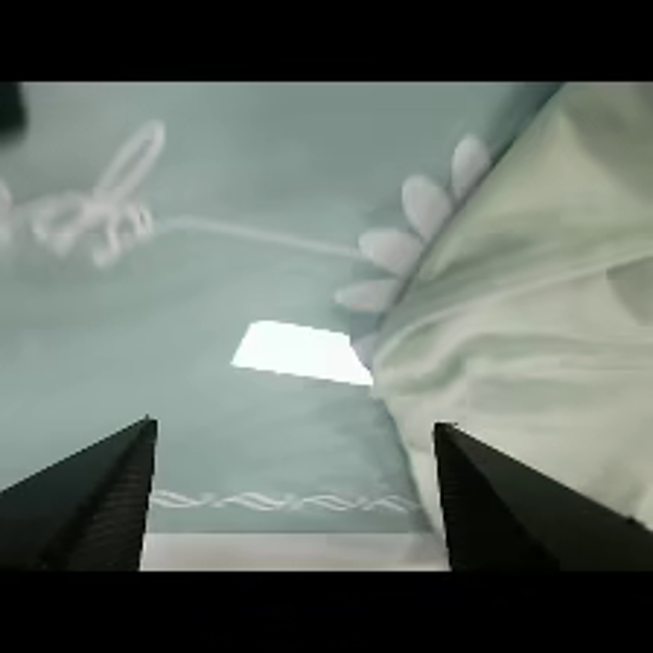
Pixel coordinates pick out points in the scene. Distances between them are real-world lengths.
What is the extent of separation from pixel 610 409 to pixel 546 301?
8.8cm

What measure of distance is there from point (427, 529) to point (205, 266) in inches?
7.24

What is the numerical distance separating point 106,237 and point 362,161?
0.079 meters

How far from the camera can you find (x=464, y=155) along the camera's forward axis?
0.221 m

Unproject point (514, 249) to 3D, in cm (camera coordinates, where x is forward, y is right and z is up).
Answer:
(24.4, 7.3, 3.1)

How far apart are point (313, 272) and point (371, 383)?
5.8 cm

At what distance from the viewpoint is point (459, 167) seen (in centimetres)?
22.1

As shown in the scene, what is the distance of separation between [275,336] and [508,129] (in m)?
0.101

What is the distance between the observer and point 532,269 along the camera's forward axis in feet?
0.811

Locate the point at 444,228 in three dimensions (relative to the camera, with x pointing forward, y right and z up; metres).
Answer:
(0.236, 0.047, 0.037)

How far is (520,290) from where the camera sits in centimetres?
25.0

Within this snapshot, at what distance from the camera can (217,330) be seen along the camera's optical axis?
23.2cm

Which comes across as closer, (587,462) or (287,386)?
(287,386)

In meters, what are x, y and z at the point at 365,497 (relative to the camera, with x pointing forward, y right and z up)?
(0.305, 0.027, -0.069)

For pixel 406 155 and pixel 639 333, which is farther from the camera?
pixel 639 333

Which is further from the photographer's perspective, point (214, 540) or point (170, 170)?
point (214, 540)

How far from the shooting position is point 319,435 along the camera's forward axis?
0.274 m

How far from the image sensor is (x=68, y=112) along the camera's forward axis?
0.588 ft

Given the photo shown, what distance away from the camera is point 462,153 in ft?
0.724

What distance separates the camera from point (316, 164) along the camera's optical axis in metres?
0.208
